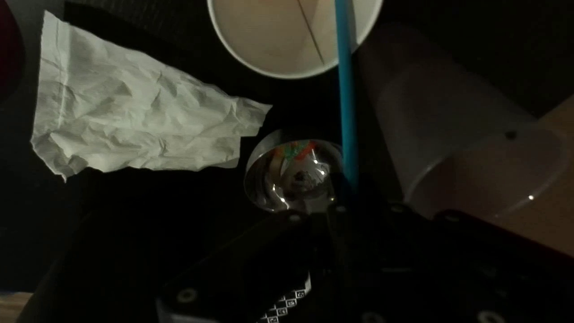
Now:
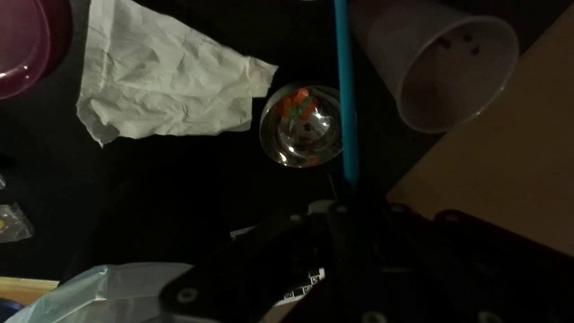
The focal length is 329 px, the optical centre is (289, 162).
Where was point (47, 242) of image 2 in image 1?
[14, 260]
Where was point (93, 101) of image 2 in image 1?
[53, 134]
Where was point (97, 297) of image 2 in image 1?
out of view
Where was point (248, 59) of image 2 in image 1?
[236, 100]
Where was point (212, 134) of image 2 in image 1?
[194, 169]
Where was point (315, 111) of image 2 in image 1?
[312, 154]
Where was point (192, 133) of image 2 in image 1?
[170, 168]
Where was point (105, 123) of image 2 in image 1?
[68, 155]
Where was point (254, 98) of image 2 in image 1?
[242, 137]
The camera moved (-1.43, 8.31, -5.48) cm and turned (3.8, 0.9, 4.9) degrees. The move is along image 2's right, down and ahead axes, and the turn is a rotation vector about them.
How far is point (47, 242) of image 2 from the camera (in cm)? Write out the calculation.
Match in image 1: (14, 260)
Lens distortion: small
Without the rotation = (14, 260) rotated by (-3.8, -0.9, -4.9) degrees = (9, 310)
Parallax in y = 310 - 242 = 68 px
Pixels from centre = 310 - 162 = 148 px
Depth = (focal length * move down - pixels from centre * move ahead) / parallax = (329 * 8.31 - 148 * (-5.48)) / 68 = (2733.99 - (-811.04)) / 68 = 3545.03 / 68 = 52.1 cm
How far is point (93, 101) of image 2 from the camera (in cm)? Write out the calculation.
Match in image 1: (53, 134)
Lens distortion: small
Without the rotation = (53, 134) rotated by (-3.8, -0.9, -4.9) degrees = (45, 176)
Parallax in y = 176 - 101 = 75 px
Pixels from centre = 176 - 162 = 14 px
Depth = (focal length * move down - pixels from centre * move ahead) / parallax = (329 * 8.31 - 14 * (-5.48)) / 75 = (2733.99 - (-76.72)) / 75 = 2810.71 / 75 = 37.5 cm
